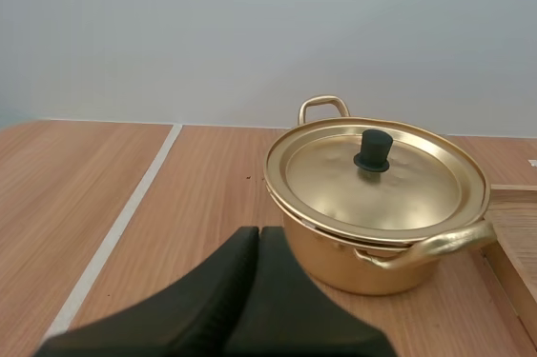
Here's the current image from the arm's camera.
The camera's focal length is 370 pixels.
### Quick one: is the pot under 100 millimetres wide?
no

### Quick one: is the black knob under 10 millimetres wide?
no

### How long is the black knob at its longest point? Roughly is fine. Write numbers in words.
thirty-one millimetres

